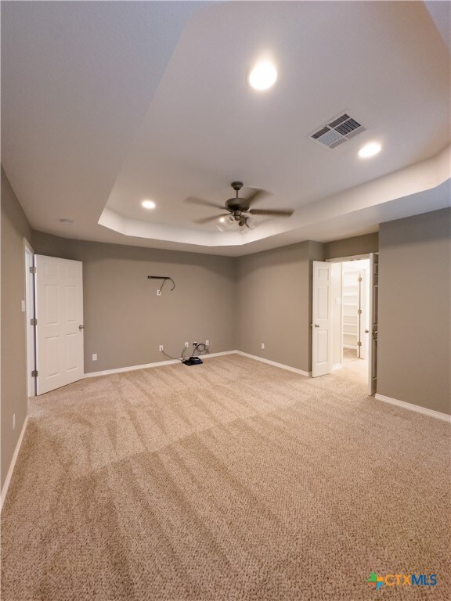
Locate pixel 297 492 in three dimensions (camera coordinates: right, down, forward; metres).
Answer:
(0.56, 1.49, 1.88)

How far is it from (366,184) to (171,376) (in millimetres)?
4240

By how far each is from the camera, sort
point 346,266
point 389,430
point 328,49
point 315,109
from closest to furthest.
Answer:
point 328,49, point 315,109, point 389,430, point 346,266

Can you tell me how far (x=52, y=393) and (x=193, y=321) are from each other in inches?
116

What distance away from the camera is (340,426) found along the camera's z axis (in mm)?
2822

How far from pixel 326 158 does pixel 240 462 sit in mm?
3000

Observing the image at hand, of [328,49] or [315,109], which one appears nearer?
[328,49]

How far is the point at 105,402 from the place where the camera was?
3.45m

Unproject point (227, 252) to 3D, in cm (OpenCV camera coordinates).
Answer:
(5, -114, 573)

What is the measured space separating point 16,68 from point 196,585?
2.72m

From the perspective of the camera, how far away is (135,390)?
153 inches

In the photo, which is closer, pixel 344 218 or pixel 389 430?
pixel 389 430

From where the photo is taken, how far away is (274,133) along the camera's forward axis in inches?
78.7

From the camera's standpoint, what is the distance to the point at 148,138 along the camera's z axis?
81.1 inches

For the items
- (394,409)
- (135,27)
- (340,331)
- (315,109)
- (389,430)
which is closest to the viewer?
(135,27)

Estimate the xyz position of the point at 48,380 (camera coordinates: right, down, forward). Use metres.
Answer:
(-2.78, 1.26, 3.79)

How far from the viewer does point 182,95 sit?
1.62 meters

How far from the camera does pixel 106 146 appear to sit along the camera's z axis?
68.4 inches

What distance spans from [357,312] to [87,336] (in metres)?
6.30

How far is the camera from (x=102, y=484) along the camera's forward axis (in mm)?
1955

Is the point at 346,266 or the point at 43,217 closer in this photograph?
the point at 43,217

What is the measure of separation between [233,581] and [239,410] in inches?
76.3

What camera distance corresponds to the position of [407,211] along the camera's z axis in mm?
3029
